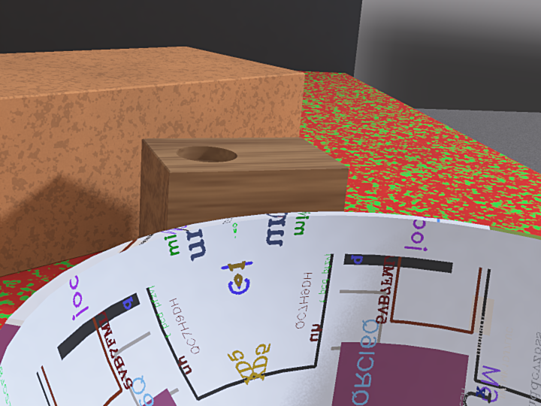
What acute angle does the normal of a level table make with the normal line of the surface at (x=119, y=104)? 90°
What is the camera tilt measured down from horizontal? 18°
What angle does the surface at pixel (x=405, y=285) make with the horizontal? 70°
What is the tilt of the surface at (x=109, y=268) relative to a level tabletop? 79°
